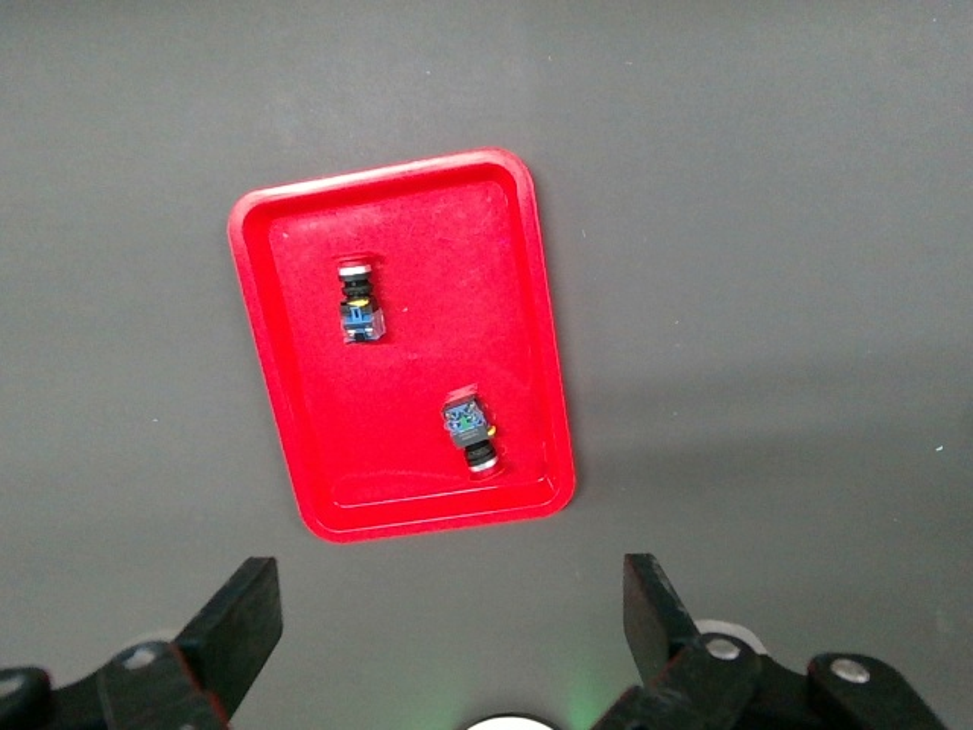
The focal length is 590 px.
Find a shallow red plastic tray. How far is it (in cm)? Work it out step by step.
Location: (444, 228)
Endpoints: (373, 170), (438, 528)
Span in the image = sqrt((438 - 373)**2 + (528 - 170)**2) = 364 px
True span ~ 32.9 cm
Distance = focal length * true span / span in the image = 590 * 32.9 / 364 = 53.3 cm
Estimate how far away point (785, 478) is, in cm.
56.6
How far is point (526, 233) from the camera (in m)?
0.499
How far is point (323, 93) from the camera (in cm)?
50.2
